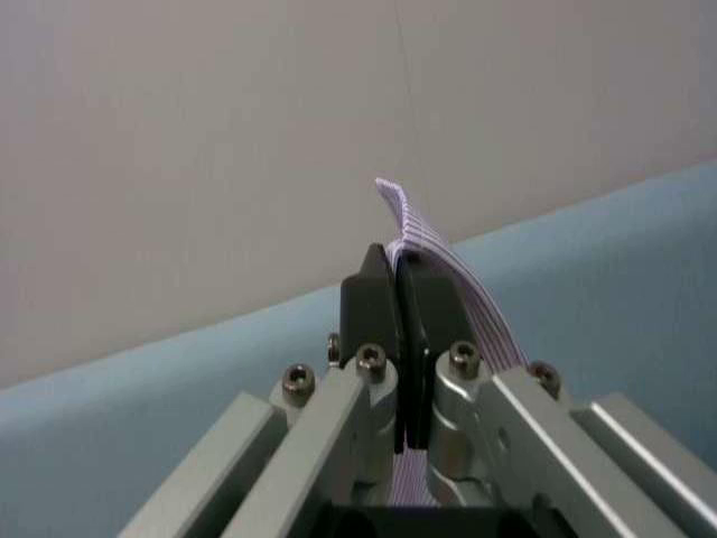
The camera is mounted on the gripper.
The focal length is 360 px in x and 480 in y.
pixel x=679, y=284 vs pixel x=123, y=387, which is further away
pixel x=123, y=387
Hey, which is nearer the camera, pixel x=622, y=296 or pixel x=500, y=93?
pixel x=622, y=296
how far pixel x=622, y=296 from pixel x=679, y=284
[inches] Leave out the unit.
3.1
